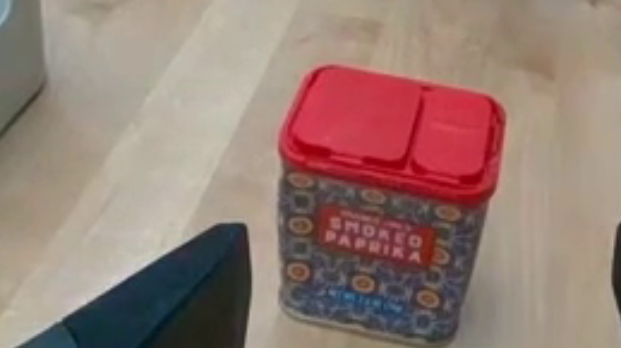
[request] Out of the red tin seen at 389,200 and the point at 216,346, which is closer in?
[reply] The point at 216,346.
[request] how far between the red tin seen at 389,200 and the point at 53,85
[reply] 8.1 inches.
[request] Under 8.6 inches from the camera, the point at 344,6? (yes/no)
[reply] No.
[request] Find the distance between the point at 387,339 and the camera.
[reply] 10.8 inches.
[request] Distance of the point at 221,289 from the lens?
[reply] 3.7 inches.
